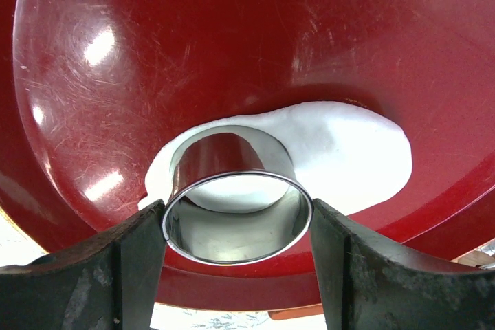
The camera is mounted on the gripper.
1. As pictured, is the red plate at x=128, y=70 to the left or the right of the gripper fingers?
left
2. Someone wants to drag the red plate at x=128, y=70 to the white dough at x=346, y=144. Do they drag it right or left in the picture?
right
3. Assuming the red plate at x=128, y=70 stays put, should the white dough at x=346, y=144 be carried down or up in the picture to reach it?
up
